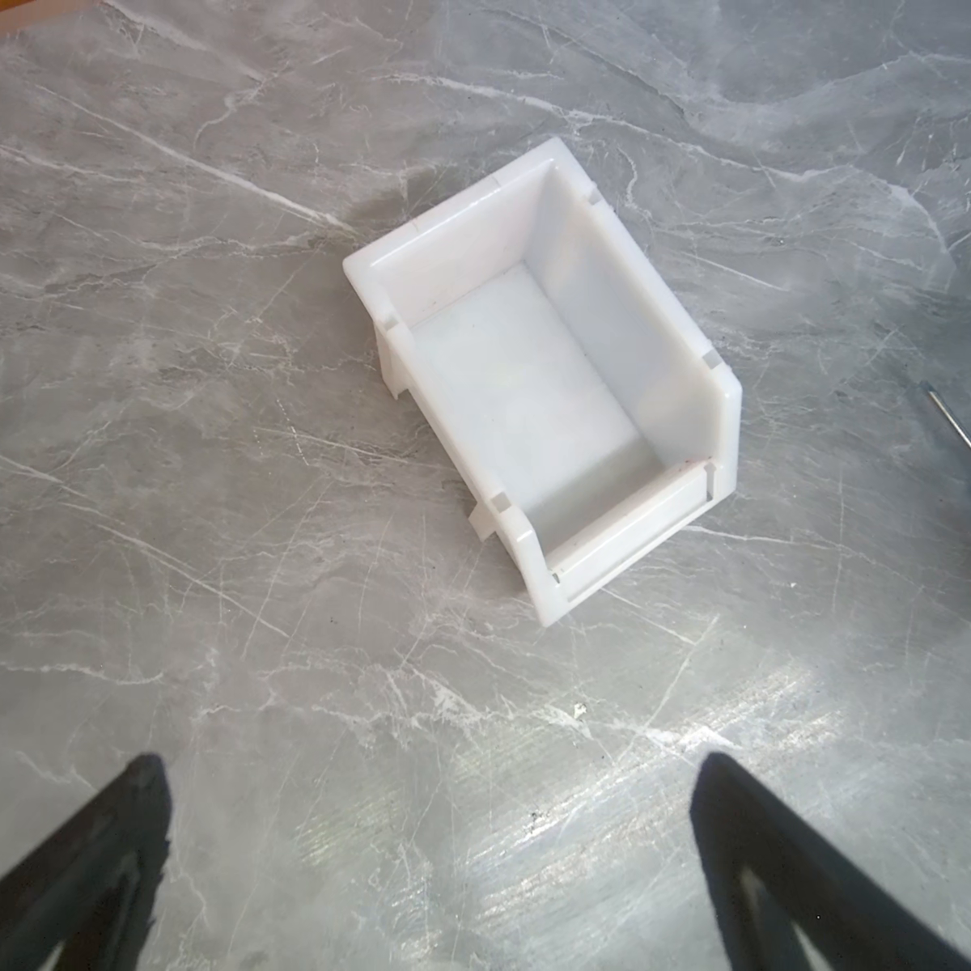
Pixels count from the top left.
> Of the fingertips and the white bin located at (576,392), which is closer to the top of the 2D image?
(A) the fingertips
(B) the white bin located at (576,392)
(B) the white bin located at (576,392)
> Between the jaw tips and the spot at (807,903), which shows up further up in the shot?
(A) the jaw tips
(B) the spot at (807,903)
(A) the jaw tips
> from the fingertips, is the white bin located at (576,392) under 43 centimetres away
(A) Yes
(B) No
(A) Yes
